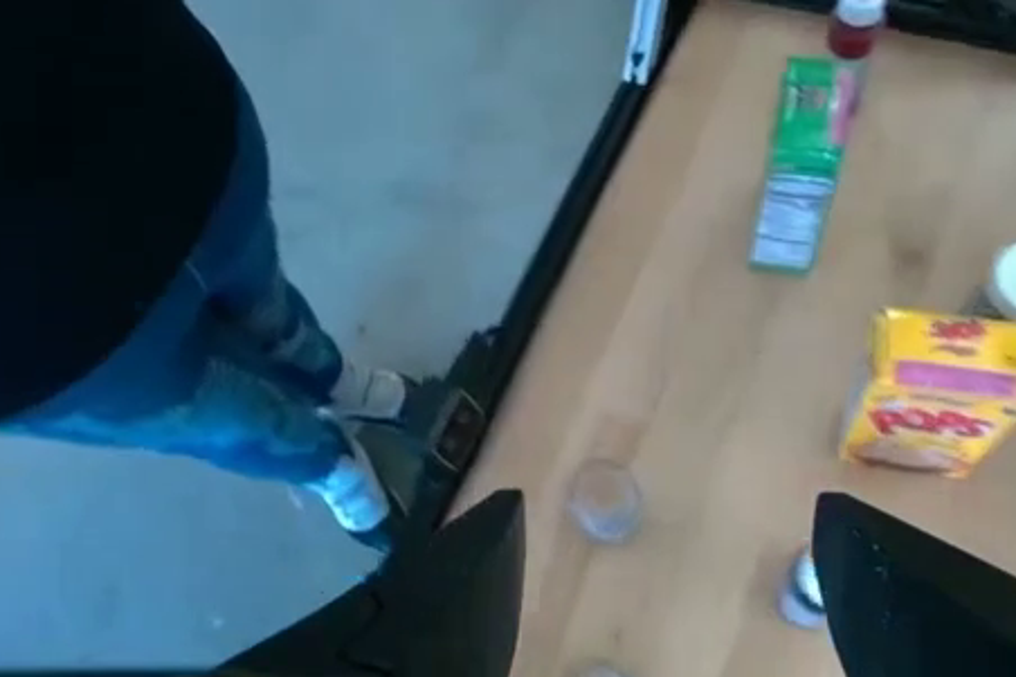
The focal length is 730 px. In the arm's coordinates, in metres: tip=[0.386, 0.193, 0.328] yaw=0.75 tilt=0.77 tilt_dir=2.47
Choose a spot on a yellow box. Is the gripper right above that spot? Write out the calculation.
Yellow box: pixel (942, 401)
Spot straight below the gripper: (706, 658)
Gap right in the image ≈ 0.119 m
Gap up in the image ≈ 0.110 m
Image right, in the arm's axes = (cos(yaw), sin(yaw)) = (cos(0.75), sin(0.75)) = (0.732, 0.682)
Image up, in the arm's axes = (-sin(yaw), cos(yaw)) = (-0.682, 0.732)
Move = gap right × image right + gap up × image up = 0.119 × (0.732, 0.682) + 0.110 × (-0.682, 0.732) = (0.012, 0.162) m
Goal = tip + move = (0.386, 0.193) + (0.012, 0.162) = (0.398, 0.355) m
Distance to move = √(0.012² + 0.162²) = 0.162 m
Lined up (within 0.02 m)? 0.162 ≥ 0.02, so no
